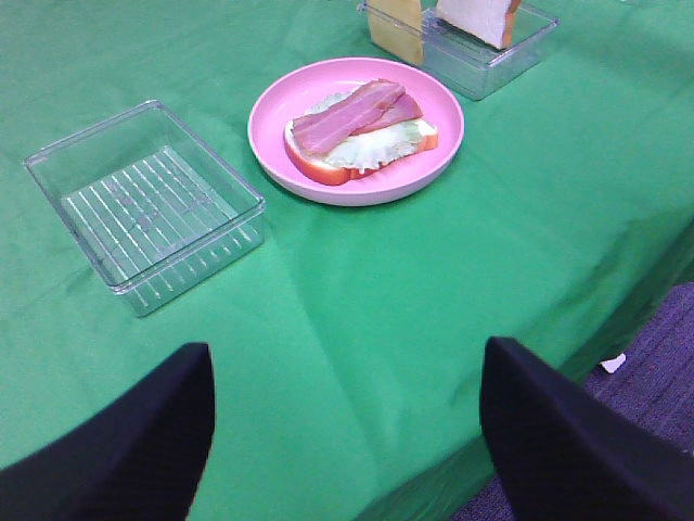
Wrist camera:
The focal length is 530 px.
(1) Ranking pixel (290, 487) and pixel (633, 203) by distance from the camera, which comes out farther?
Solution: pixel (633, 203)
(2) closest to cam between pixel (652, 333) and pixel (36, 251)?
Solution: pixel (36, 251)
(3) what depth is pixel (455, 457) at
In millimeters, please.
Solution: 369
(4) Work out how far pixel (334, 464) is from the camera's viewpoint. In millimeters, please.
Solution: 345
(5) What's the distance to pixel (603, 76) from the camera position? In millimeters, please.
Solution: 608
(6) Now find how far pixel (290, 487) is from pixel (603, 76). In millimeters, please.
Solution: 541
